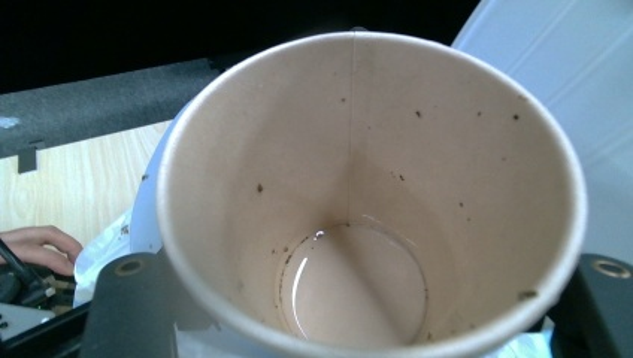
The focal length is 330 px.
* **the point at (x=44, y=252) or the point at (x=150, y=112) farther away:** the point at (x=150, y=112)
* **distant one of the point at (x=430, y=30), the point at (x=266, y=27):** the point at (x=266, y=27)
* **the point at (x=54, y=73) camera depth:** 1.34 metres
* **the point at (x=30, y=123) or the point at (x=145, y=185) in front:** the point at (x=145, y=185)
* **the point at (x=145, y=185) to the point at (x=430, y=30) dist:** 1.34 metres
